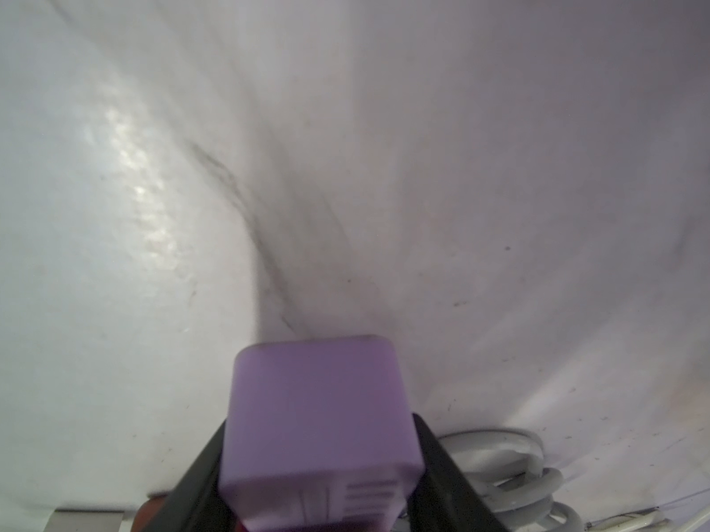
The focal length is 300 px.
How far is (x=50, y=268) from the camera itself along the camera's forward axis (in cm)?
5.8

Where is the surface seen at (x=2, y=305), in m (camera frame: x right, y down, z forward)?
(-0.083, 0.009, 0.062)

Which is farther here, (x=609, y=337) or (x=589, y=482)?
(x=589, y=482)

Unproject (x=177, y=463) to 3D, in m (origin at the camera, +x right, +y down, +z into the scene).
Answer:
(-0.081, 0.084, 0.128)

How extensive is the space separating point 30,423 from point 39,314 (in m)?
0.062

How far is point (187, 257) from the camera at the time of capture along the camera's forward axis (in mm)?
61

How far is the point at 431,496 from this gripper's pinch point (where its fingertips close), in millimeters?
34

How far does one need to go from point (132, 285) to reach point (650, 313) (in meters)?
0.137

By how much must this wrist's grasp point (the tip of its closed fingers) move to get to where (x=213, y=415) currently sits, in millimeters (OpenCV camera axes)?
(-42, 2, 9)

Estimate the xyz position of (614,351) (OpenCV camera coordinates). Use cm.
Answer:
(8.3, 2.6, 10.5)

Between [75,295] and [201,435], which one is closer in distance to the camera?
[75,295]

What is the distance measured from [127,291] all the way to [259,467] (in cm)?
4.9

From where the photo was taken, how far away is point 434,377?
10.4 centimetres

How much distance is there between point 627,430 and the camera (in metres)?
0.153

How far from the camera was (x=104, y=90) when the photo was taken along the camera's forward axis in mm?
41

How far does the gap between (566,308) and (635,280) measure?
0.016m

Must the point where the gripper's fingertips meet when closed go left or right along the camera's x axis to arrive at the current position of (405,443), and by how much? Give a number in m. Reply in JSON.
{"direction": "right", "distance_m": 0.021}

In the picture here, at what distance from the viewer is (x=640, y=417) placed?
0.145 meters

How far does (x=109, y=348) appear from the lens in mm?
75

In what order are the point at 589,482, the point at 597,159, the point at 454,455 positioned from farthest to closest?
the point at 589,482 → the point at 454,455 → the point at 597,159

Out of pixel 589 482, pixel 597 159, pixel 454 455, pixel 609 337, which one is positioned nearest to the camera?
pixel 597 159

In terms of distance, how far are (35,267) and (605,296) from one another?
0.137m

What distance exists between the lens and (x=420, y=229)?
6.4 centimetres

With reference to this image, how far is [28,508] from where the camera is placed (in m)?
0.145

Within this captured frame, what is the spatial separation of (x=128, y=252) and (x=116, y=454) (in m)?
0.111

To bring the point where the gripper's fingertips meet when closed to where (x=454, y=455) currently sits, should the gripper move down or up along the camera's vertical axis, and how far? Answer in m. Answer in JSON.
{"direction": "down", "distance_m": 0.034}

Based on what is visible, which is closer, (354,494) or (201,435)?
(354,494)
